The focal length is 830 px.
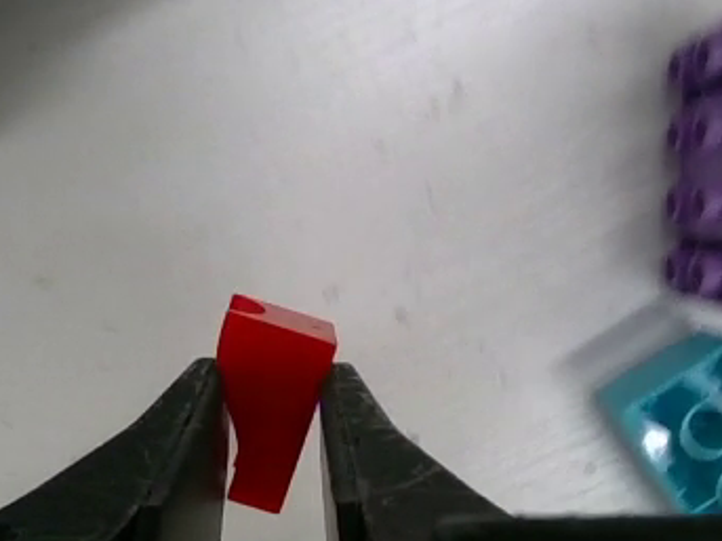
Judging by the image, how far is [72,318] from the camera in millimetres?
210

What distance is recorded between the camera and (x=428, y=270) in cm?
21.0

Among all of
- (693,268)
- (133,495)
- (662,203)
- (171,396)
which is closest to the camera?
(133,495)

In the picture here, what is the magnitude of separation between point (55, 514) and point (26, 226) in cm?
14.7

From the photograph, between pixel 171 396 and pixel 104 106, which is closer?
pixel 171 396

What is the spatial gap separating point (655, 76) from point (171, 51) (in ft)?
0.393

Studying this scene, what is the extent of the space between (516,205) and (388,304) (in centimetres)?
4.0

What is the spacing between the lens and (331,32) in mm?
206

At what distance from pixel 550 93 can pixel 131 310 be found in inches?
4.68

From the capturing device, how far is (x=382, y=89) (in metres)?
0.207

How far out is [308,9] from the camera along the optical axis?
20.5cm

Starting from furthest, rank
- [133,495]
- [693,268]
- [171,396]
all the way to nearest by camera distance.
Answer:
[693,268], [171,396], [133,495]

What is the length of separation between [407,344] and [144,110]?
89 mm

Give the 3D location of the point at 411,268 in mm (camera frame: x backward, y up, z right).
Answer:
(-210, 0, 12)

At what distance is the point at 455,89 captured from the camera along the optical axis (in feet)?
0.679

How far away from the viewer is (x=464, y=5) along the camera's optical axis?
0.206 m

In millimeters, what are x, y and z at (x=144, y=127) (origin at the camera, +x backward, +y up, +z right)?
(-207, 36, -55)

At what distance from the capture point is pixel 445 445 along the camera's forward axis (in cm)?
21.3

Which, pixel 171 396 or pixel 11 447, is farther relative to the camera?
pixel 11 447

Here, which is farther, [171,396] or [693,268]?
[693,268]

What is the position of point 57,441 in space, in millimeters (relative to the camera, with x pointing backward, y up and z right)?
(-212, -45, -80)

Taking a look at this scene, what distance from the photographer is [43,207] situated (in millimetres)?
208
